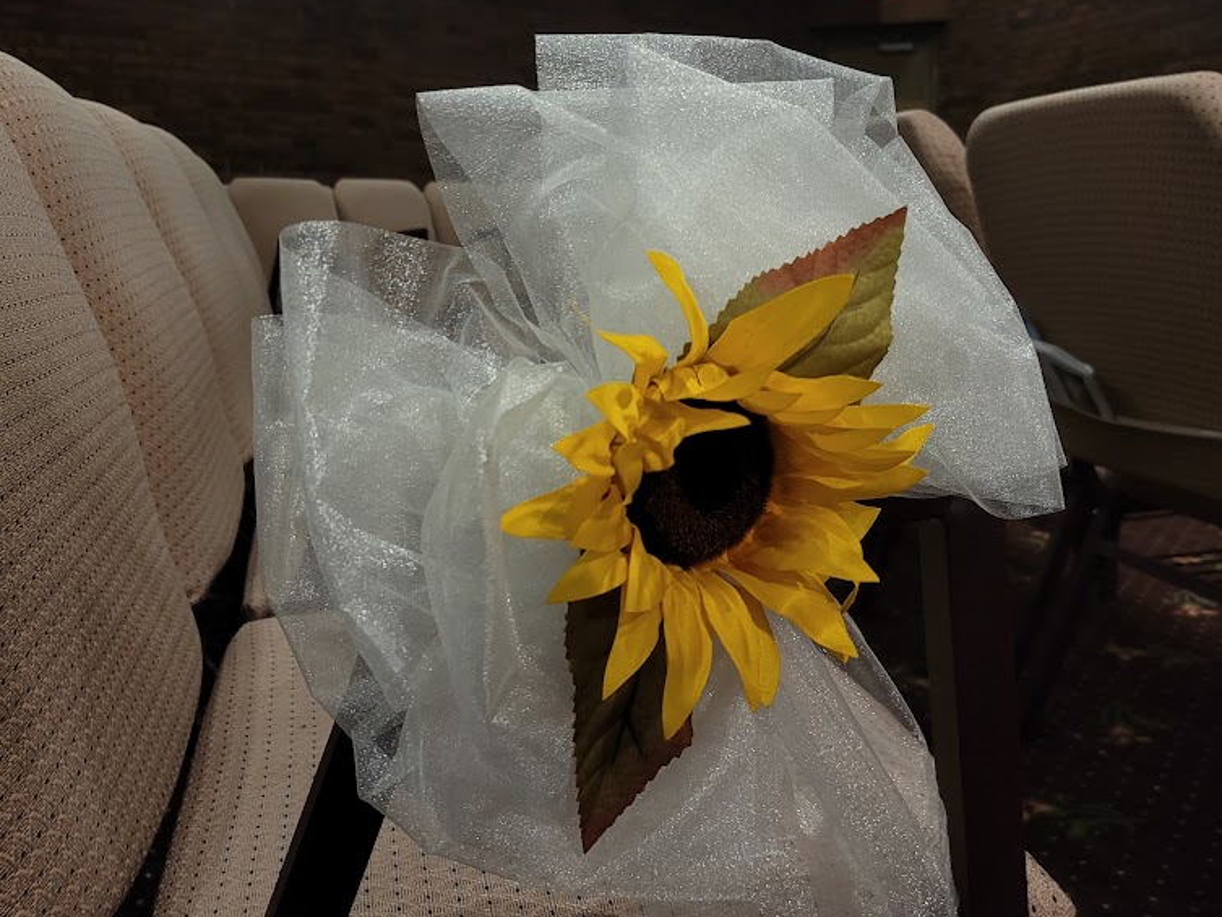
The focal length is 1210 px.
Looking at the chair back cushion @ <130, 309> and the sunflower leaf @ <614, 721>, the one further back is the chair back cushion.
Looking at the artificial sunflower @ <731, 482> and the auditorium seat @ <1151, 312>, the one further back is the auditorium seat.
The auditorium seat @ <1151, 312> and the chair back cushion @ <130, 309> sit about 38.9 inches from each other.
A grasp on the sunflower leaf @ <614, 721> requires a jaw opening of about 1.7 inches.
